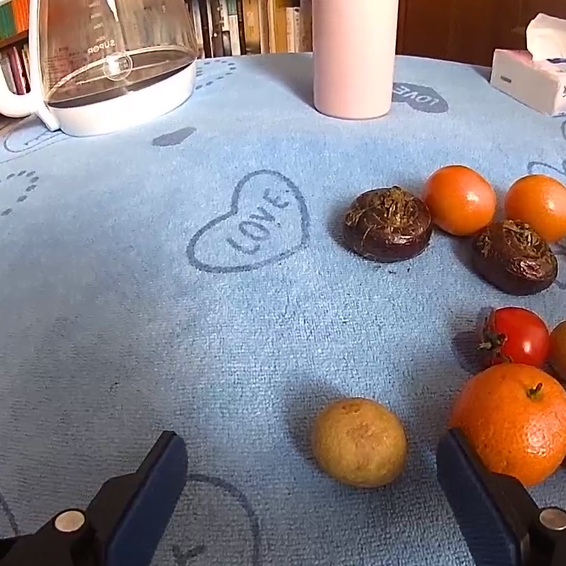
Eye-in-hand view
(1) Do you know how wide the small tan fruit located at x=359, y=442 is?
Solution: around 2.7 centimeters
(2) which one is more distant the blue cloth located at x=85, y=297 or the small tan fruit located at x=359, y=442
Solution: the blue cloth
